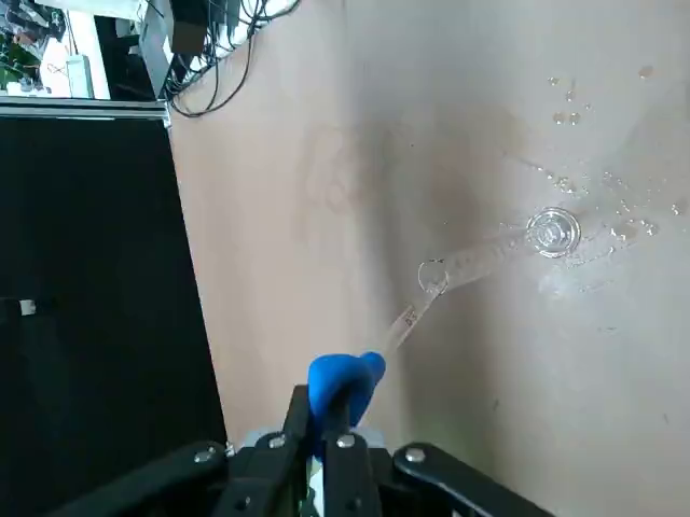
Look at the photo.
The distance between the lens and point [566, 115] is 18 inches.
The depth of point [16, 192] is 42 inches.
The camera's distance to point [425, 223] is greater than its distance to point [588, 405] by 5 inches.
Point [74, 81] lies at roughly 76 inches from the camera.
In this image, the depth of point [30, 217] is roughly 43 inches.
